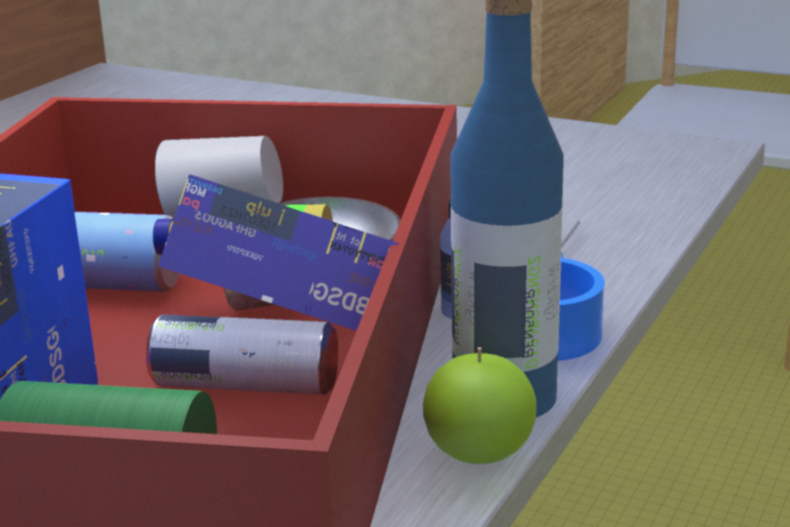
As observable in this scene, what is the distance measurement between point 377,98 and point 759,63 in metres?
1.422

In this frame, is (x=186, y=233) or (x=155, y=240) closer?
(x=186, y=233)

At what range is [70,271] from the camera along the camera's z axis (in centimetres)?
89.2

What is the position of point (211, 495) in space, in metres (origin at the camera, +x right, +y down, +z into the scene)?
(-0.096, 0.122, 0.663)

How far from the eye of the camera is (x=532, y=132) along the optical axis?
0.817 meters

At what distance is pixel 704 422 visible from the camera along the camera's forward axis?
2.411m

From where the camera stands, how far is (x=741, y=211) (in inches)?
133.19

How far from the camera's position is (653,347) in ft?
8.825

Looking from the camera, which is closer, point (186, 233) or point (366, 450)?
point (366, 450)

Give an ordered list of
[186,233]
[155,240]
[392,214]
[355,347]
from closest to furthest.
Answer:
[355,347]
[186,233]
[155,240]
[392,214]

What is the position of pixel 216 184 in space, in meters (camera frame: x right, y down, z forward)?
(-0.124, -0.055, 0.874)

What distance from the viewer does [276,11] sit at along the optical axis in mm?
3987

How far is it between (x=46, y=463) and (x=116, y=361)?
315mm

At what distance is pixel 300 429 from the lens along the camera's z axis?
2.898 feet

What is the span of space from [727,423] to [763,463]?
141 mm

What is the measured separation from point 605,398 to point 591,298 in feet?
5.184

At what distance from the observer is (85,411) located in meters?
0.727
